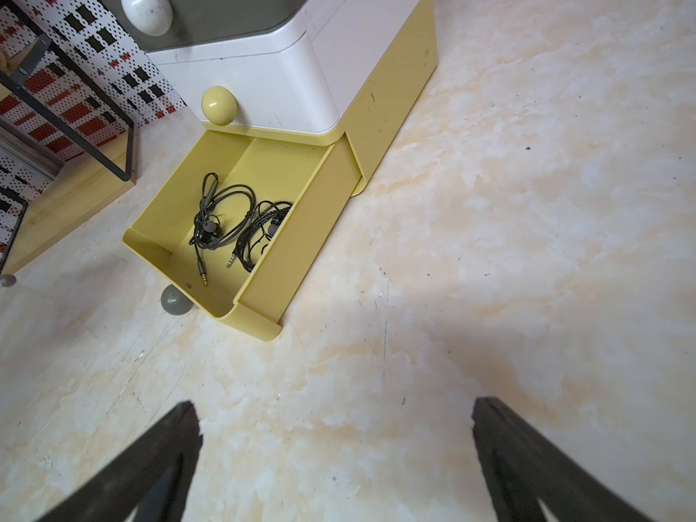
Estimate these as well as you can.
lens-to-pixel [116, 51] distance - 0.51 meters
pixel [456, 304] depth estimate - 0.21 meters
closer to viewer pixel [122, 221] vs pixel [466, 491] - pixel [466, 491]
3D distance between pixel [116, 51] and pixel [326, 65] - 0.56 meters
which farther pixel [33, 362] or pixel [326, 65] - pixel [33, 362]
